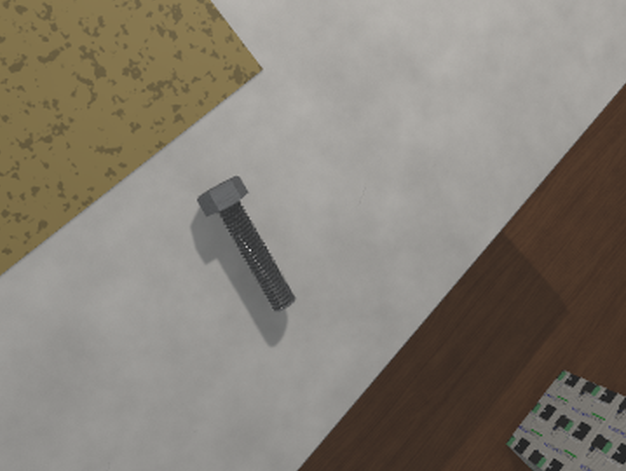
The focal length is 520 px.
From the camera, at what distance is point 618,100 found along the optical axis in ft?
4.388

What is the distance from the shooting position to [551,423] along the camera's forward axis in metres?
1.253

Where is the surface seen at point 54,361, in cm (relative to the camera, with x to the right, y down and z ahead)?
(-18.4, 9.0, 36.8)

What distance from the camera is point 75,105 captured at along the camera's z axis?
358mm

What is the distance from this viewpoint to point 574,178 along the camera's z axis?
131.5cm

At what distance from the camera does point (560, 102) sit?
477mm

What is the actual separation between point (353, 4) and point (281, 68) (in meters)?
0.081

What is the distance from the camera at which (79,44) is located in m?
0.355

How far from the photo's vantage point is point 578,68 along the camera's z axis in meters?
0.480

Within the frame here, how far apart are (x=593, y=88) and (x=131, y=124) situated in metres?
0.412

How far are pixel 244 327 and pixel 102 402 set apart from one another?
0.116m

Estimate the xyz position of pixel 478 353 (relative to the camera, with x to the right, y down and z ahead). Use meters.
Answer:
(0.392, 0.279, 1.269)

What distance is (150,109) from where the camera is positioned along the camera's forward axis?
1.222 feet
